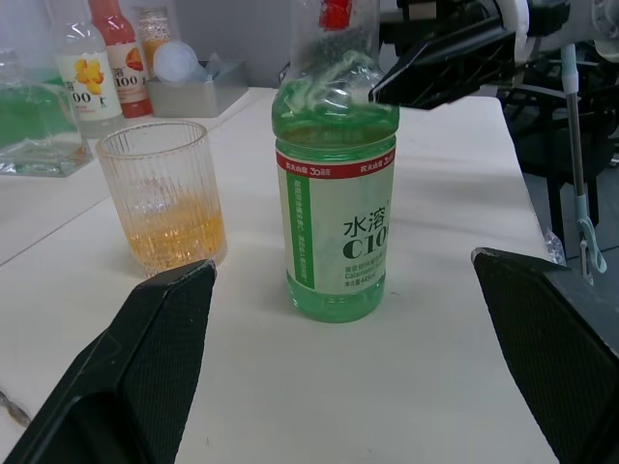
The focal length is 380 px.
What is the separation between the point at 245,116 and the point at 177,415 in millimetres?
565

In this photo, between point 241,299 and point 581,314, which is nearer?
point 581,314

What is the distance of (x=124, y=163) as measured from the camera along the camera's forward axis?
219mm

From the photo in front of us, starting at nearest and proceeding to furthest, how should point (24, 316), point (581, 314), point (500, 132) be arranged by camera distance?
1. point (581, 314)
2. point (24, 316)
3. point (500, 132)

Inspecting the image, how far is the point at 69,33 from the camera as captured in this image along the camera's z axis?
46.2cm

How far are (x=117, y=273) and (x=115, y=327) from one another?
0.237 m

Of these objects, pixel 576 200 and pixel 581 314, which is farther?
pixel 576 200

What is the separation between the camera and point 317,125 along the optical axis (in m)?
0.174

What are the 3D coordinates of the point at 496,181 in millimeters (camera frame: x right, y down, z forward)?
(188, -49, 374)

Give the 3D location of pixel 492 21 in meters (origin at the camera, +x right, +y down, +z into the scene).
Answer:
(0.085, -0.095, 0.171)

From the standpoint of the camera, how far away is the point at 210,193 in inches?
9.95

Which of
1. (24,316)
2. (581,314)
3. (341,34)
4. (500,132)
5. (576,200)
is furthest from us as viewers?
(576,200)

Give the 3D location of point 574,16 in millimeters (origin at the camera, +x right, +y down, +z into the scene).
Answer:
(171, -137, 239)

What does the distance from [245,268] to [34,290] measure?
14.8cm

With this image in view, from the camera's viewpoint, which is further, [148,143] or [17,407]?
[148,143]

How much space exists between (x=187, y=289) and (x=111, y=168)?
17.7 centimetres

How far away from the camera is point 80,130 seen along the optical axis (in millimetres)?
433

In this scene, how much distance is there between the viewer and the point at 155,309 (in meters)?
0.069

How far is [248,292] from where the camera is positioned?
25.3 cm

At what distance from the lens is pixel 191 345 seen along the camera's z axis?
8.1 cm

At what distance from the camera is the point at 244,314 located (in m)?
0.235

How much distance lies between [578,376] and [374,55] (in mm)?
153

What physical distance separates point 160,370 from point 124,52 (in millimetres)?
611
